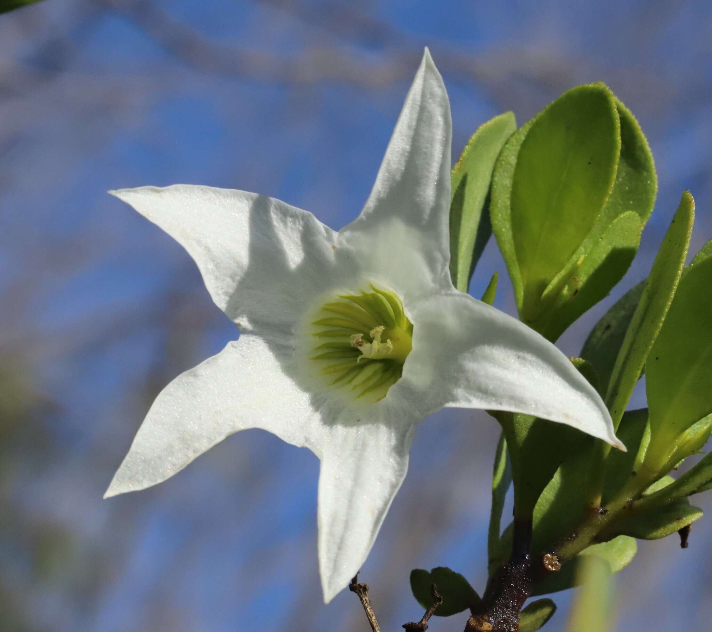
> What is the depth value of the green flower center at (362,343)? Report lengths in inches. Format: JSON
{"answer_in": 4.7}
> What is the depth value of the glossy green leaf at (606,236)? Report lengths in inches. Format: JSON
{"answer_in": 4.0}
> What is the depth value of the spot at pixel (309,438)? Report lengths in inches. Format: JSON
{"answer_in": 3.9}
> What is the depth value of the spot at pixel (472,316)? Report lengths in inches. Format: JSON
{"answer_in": 3.7}
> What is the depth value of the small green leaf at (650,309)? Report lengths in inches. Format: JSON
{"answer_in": 3.7}
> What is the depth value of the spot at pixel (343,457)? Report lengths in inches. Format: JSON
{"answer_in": 3.7}
